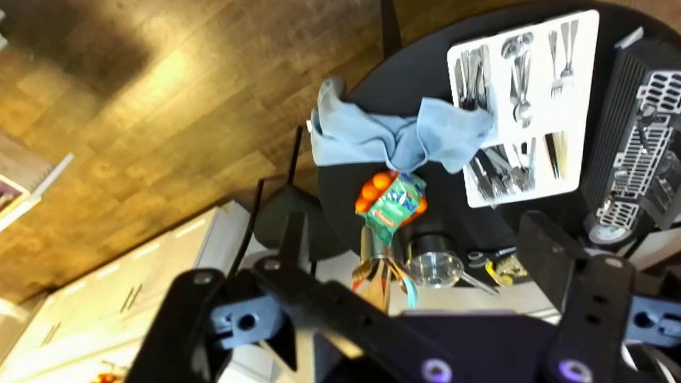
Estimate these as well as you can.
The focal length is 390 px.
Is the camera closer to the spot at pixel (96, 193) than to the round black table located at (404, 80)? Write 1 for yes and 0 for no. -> 0
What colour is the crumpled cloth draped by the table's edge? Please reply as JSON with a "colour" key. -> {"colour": "light blue"}
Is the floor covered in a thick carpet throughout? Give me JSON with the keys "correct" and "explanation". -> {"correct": false, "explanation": "The visible floor is bare and has a brown wood-plank look, not carpet."}
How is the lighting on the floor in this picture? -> Warm, with a bright glare patch
